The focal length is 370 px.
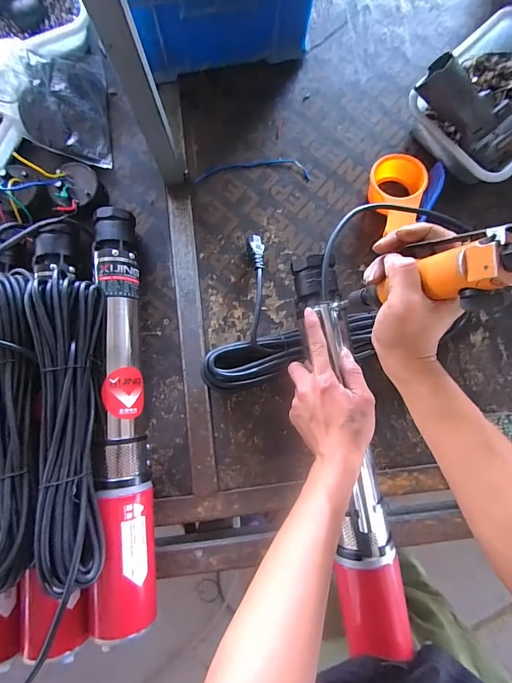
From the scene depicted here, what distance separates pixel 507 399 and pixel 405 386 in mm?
307

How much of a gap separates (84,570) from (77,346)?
240mm

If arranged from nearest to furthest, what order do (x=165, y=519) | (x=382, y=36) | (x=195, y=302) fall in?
(x=165, y=519) < (x=195, y=302) < (x=382, y=36)

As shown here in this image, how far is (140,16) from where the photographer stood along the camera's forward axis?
49.2cm

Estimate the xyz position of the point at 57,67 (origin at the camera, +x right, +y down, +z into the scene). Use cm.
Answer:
(-29.9, -41.3, 56.2)

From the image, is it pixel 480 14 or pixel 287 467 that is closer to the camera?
pixel 287 467

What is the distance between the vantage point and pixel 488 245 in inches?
9.96

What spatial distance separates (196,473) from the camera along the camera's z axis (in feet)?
1.678

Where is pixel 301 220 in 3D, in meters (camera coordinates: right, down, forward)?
(0.069, -0.186, 0.573)

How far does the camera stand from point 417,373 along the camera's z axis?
32.9 cm

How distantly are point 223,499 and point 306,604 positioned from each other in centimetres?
24.2

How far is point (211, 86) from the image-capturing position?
614 mm

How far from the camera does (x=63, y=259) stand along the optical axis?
1.646ft

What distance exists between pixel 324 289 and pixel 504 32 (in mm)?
537

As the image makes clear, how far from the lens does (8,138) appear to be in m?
0.530

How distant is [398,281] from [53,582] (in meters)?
0.440

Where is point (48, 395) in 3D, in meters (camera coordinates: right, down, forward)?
(-0.235, 0.061, 0.421)

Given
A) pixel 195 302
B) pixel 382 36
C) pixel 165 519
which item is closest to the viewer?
pixel 165 519

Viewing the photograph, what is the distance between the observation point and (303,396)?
1.407 ft

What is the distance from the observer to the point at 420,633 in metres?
0.505

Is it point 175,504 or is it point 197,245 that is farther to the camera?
point 197,245

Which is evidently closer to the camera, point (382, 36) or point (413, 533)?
point (413, 533)

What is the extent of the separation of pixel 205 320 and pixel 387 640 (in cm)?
45.1
